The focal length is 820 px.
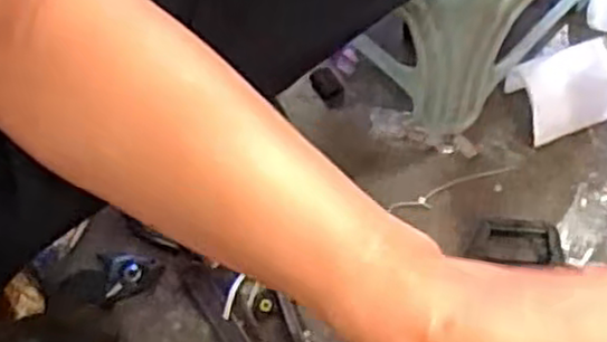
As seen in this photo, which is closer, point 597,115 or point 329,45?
point 329,45

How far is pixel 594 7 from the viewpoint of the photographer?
90.9cm

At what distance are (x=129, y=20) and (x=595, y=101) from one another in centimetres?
63.0

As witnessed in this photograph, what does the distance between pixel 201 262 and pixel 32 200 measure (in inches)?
12.48

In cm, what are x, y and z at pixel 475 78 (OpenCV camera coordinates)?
(17.2, -9.2, 79.8)

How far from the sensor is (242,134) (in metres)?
0.335

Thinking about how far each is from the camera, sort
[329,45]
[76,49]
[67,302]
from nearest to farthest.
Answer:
[76,49] < [329,45] < [67,302]

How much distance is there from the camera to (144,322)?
33.95 inches

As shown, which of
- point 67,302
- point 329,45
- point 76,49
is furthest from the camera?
point 67,302

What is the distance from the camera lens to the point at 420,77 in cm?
81.8

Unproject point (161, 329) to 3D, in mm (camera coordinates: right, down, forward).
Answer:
(-145, 162, 857)

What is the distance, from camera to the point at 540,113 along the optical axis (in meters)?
0.854

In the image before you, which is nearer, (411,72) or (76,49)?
(76,49)

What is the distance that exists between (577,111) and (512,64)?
0.087 metres

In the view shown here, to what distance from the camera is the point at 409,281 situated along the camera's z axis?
281 millimetres

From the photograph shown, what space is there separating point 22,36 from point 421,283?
185mm

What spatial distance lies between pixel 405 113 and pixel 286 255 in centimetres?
61.3

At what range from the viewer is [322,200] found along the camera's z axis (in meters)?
0.315

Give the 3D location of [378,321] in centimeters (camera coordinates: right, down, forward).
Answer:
(2.6, 5.1, 27.7)

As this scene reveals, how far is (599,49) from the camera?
87.7 centimetres

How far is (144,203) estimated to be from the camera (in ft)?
1.142

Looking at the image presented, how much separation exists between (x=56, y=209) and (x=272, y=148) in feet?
1.023
